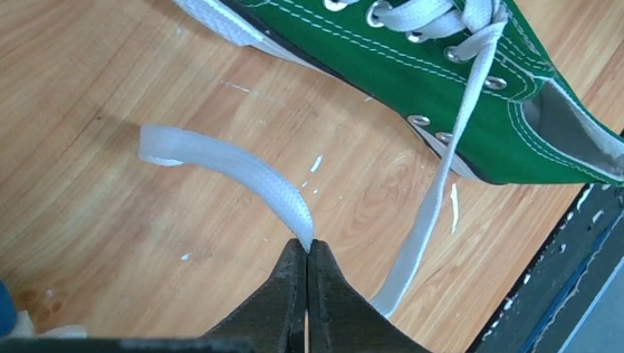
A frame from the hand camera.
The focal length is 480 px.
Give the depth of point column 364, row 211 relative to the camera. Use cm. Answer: 24.6 cm
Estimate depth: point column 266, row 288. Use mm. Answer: 103 mm
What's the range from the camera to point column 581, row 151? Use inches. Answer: 8.6 in
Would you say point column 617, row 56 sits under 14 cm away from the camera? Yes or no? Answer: no
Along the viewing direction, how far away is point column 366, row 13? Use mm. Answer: 156 mm
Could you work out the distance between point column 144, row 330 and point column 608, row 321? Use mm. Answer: 458 mm
